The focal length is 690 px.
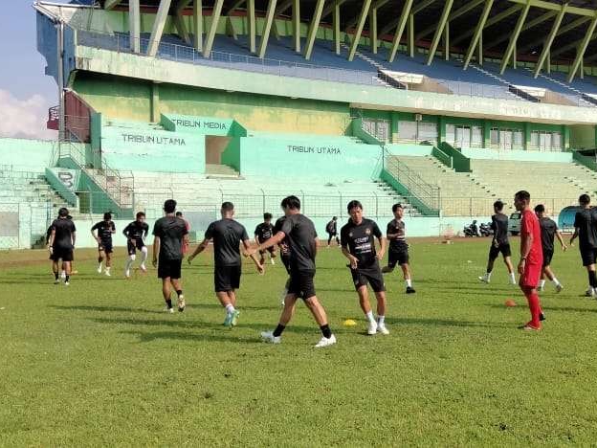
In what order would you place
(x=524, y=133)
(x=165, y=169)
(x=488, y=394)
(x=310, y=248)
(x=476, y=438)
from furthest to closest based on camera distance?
(x=524, y=133) → (x=165, y=169) → (x=310, y=248) → (x=488, y=394) → (x=476, y=438)

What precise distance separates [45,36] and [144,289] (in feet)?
125

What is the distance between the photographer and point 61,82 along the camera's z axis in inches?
1641

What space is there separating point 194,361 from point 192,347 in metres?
0.81

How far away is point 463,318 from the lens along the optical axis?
1037 cm

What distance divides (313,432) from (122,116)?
3920 centimetres

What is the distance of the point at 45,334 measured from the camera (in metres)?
9.89

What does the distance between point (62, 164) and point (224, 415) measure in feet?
110

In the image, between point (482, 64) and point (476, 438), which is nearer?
point (476, 438)

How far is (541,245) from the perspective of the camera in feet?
31.8

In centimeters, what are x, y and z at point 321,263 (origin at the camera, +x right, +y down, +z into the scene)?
(76, 127, 2209)

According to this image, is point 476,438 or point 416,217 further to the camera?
point 416,217

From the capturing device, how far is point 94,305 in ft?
42.1

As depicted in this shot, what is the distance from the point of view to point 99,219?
107 feet

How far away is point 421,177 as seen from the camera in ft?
150

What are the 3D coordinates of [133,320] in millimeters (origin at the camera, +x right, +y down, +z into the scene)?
(-2541, 1494, 11024)

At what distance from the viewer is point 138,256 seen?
88.9 ft

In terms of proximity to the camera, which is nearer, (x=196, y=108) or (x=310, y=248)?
(x=310, y=248)

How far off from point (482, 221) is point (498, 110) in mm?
14109

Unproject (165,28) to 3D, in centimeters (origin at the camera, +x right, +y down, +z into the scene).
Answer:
(-937, -1397, 5045)

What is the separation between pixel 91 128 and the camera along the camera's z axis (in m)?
39.0

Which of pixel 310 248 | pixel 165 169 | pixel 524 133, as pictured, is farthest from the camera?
pixel 524 133

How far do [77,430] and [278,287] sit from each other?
10133 mm
